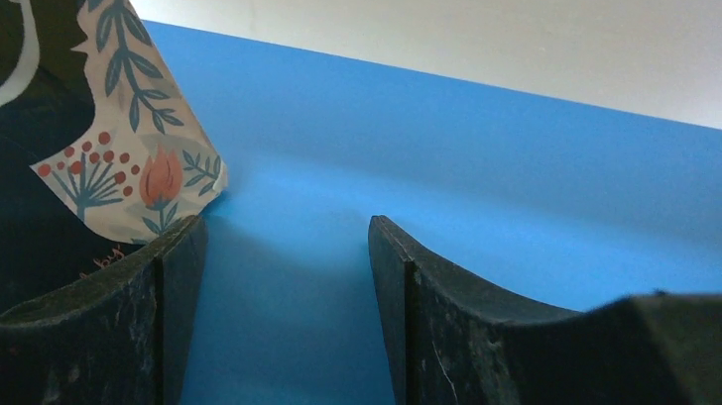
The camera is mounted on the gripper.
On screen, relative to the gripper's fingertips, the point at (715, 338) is lower.
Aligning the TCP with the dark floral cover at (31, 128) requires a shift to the left.
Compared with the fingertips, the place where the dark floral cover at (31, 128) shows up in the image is higher.
